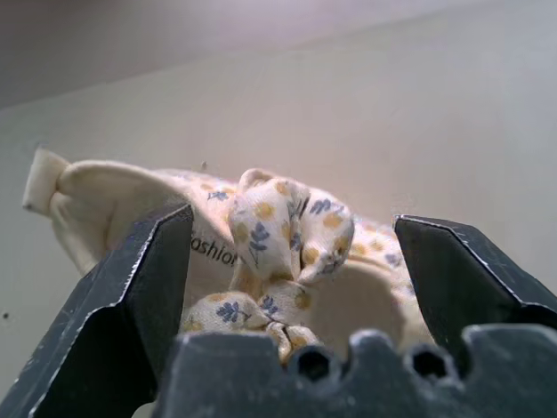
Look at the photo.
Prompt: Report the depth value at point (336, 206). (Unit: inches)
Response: Roughly 4.1 inches from the viewpoint.

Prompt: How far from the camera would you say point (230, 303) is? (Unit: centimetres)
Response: Close to 9.9 centimetres.

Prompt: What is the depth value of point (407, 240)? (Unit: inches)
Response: I'd estimate 4.0 inches.

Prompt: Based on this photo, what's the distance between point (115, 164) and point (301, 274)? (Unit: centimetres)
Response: Straight line: 7.8 centimetres.

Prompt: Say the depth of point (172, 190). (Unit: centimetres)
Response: The camera is 12.9 centimetres from point (172, 190).

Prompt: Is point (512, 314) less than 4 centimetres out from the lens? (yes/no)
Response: no

